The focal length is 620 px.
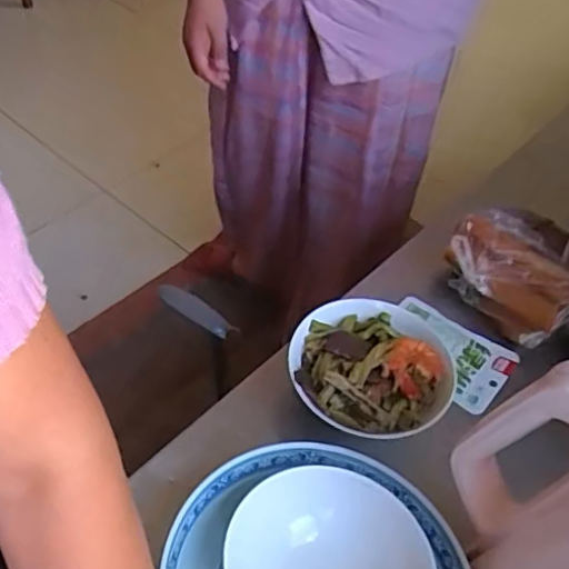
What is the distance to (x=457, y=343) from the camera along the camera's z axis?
2.203 feet

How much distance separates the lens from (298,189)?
4.015 ft

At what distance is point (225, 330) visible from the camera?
0.772m

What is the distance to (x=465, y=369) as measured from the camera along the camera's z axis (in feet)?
2.139

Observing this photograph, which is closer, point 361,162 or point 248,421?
point 248,421

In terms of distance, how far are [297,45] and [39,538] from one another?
83.9 centimetres

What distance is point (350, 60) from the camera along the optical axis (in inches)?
37.30

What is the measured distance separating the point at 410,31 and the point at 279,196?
0.436 m

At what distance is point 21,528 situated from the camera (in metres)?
0.291

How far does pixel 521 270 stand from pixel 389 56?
1.347 ft

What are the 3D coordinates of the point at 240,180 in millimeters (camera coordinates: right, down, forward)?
(-98, -204, 1284)

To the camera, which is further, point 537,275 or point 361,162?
point 361,162

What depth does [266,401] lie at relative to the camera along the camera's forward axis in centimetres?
63.0

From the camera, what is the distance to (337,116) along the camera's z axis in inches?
40.19

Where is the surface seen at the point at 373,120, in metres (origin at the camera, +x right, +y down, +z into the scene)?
(0.126, -0.242, 1.005)

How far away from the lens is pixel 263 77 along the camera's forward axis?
3.450ft

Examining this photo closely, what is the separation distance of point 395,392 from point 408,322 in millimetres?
94

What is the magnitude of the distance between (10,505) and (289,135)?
91.9cm

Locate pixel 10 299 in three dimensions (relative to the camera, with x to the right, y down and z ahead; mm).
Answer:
(-114, 7, 243)

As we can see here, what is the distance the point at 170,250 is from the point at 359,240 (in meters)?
0.721
